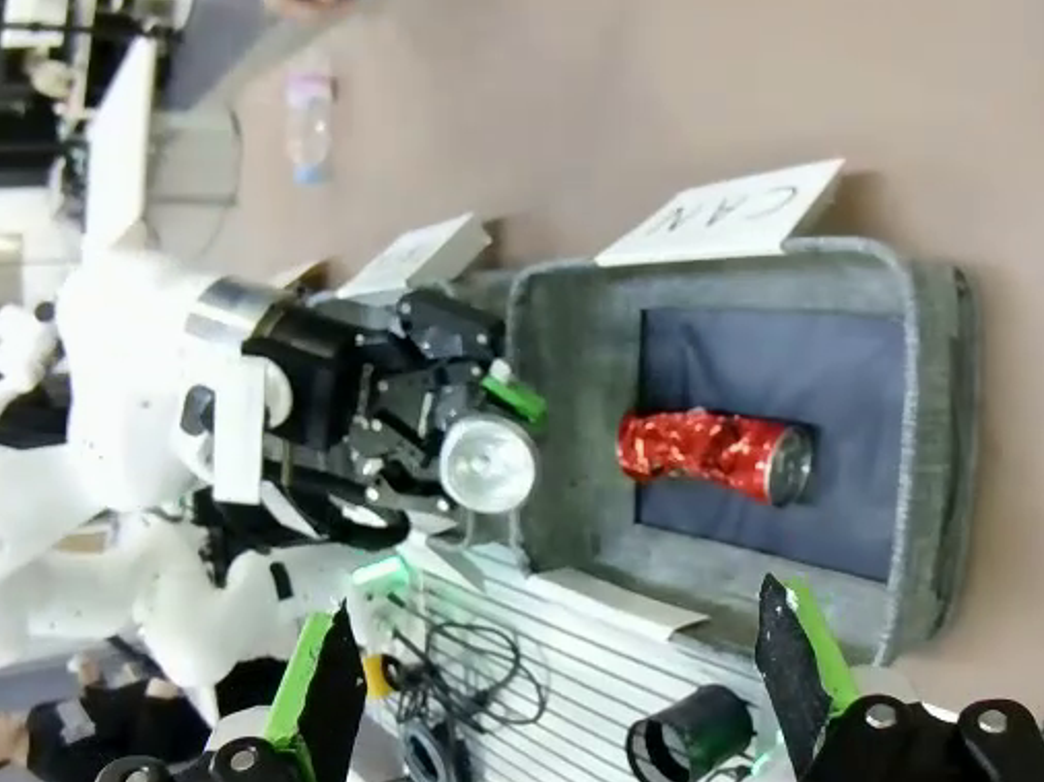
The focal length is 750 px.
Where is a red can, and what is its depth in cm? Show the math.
Location: (716, 450)
Endpoints: (709, 479), (721, 414)
Apparent size = √((721 − 709)² + (479 − 414)²) = 66 px
True size ≈ 4.2 cm
Depth = focal length × true size ÷ apparent size = 750 × 4.2 ÷ 66 = 47.7 cm
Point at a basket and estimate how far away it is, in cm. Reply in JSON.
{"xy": [931, 467], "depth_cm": 32.8}
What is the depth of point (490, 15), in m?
0.64
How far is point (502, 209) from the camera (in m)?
0.66
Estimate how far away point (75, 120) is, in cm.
404.0
